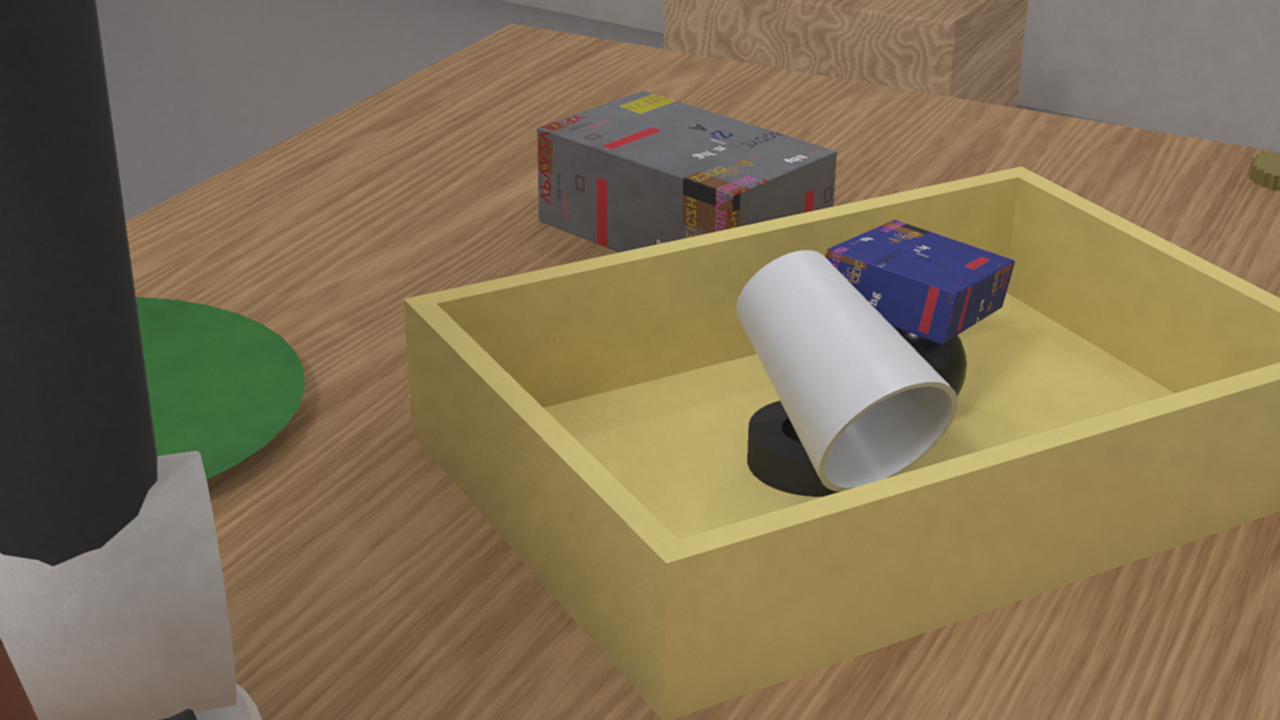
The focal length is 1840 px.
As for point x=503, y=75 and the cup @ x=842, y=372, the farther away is point x=503, y=75.
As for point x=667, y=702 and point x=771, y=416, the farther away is point x=771, y=416.
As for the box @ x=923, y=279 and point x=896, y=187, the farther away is point x=896, y=187.
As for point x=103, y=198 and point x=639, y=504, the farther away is point x=639, y=504.
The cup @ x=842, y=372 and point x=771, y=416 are 0.092 m apart.
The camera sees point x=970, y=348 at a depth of 1.012 m.
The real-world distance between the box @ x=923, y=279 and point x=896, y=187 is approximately 0.354 m.
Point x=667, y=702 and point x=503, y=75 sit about 0.794 m from each other.
